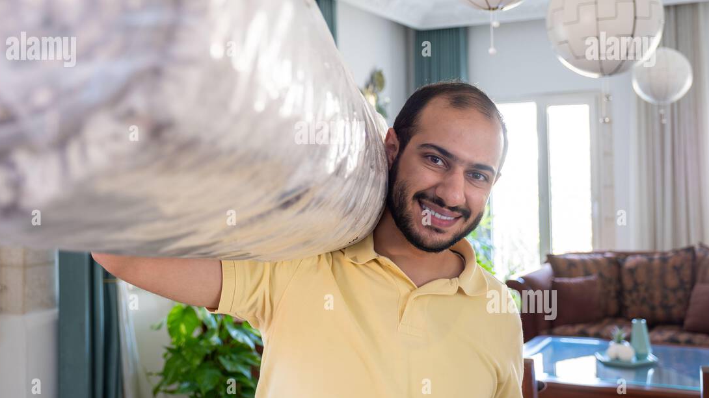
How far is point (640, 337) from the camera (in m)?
4.230
